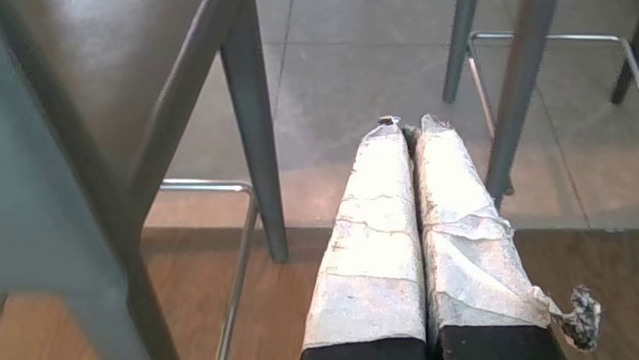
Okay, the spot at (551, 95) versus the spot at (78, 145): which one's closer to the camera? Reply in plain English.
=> the spot at (78, 145)
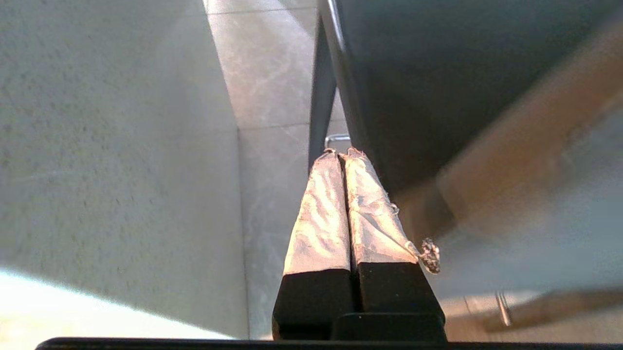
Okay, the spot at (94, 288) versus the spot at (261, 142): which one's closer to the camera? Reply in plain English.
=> the spot at (94, 288)
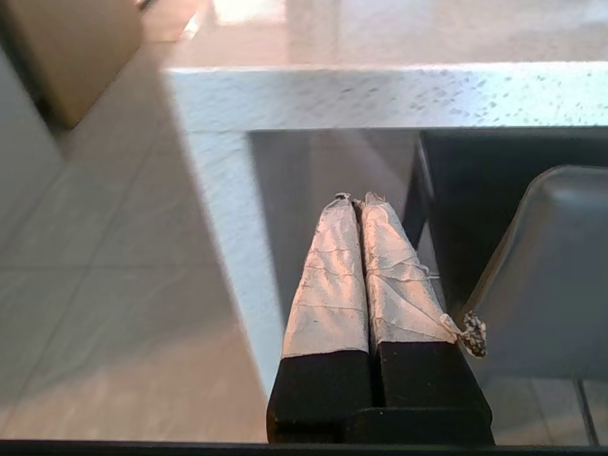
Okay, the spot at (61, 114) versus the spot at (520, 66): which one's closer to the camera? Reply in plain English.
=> the spot at (520, 66)
